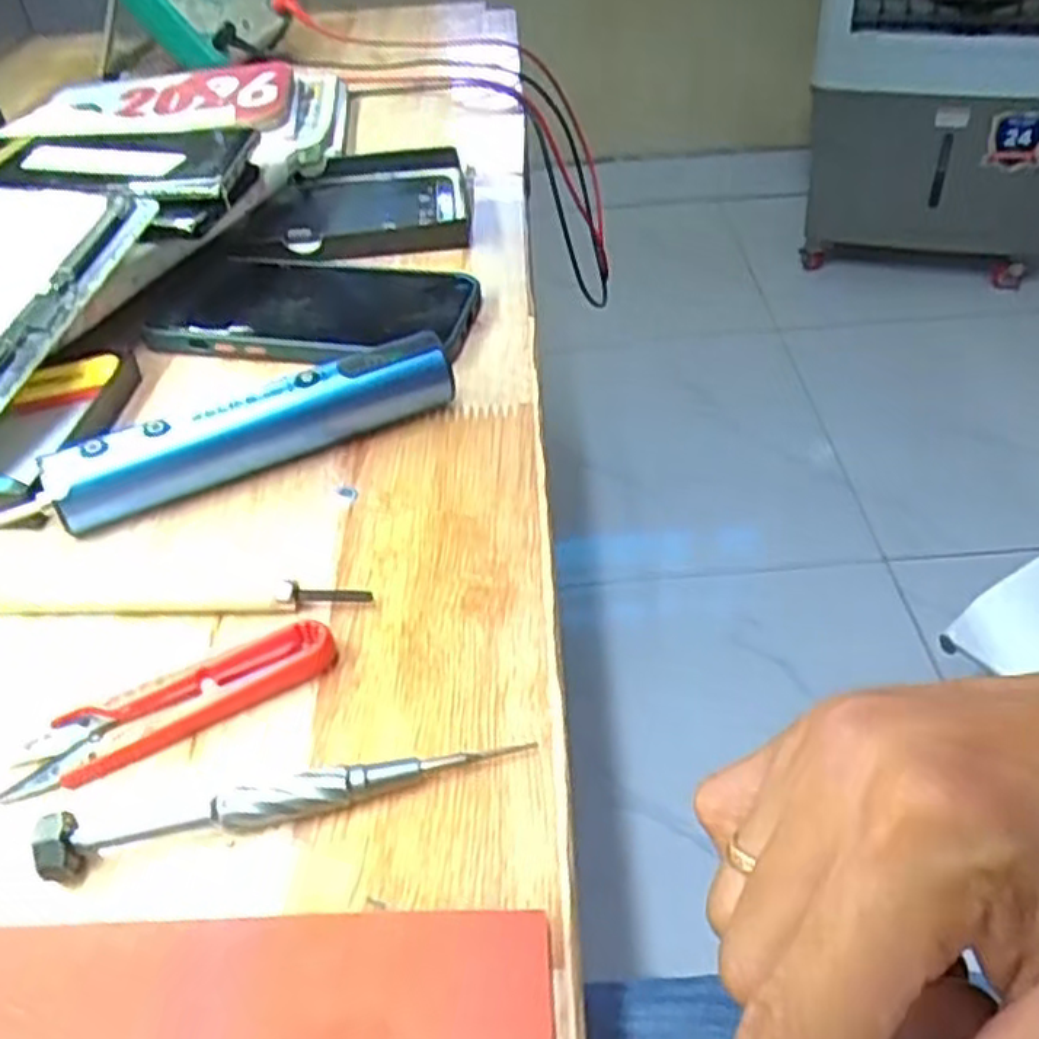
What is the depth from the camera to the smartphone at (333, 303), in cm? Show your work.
Opposite edges: (157, 307), (473, 326)
Real size across the view ≈ 14.8 cm
Size in the image = √((473 - 157)² + (326 - 307)²) = 317 px
Focal length ≈ 960 px
Distance = focal length × real size / size in the image = 960 × 14.8 / 317 = 44.8 cm
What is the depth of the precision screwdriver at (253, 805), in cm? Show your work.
Opposite edges: (35, 869), (538, 744)
Real size across the view ≈ 13.6 cm
Size in the image = √((538 - 35)² + (869 - 744)²) = 518 px
Distance = focal length × real size / size in the image = 960 × 13.6 / 518 = 25.2 cm
